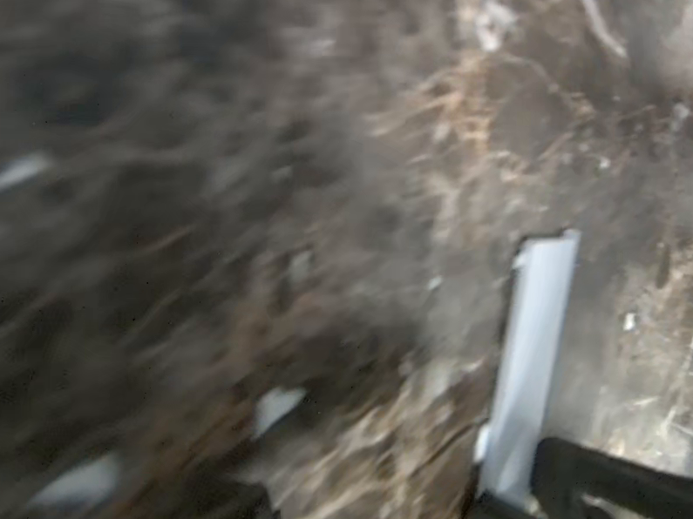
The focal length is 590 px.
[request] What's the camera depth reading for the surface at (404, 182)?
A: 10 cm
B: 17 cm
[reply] A
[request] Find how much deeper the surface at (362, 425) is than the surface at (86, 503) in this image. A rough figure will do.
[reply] 3 cm
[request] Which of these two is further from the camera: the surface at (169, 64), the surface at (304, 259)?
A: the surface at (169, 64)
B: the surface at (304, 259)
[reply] B
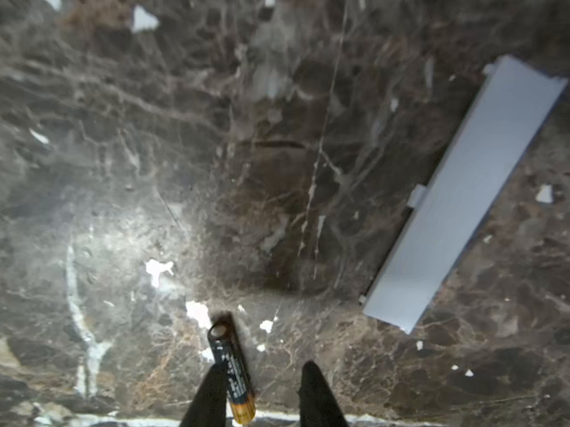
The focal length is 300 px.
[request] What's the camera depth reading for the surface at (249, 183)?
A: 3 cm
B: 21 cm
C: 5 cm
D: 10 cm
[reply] D
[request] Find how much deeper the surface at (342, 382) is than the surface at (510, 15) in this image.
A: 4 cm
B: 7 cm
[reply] A
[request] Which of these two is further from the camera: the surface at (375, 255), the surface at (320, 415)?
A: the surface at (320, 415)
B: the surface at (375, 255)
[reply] B
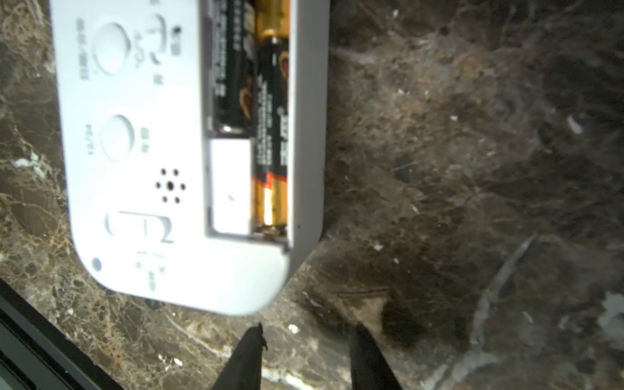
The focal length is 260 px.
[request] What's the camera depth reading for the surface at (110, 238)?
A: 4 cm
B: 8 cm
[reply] B
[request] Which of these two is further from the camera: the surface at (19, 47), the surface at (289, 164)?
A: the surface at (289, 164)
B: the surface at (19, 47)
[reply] B
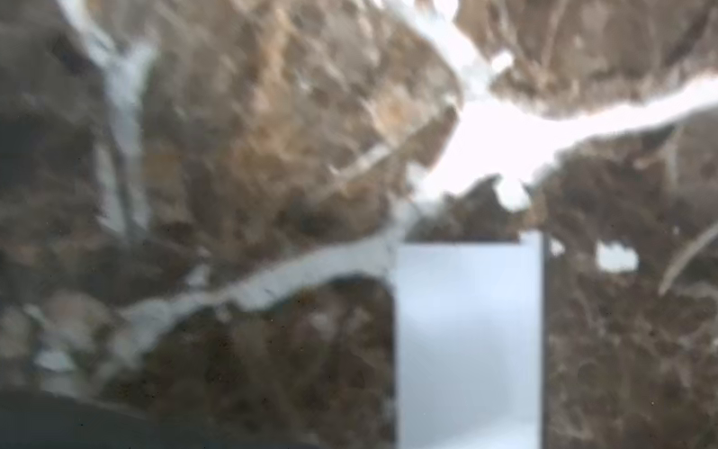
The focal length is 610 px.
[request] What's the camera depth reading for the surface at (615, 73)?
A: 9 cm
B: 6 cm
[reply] A
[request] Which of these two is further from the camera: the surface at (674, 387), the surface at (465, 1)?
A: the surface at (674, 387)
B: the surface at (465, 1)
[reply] B
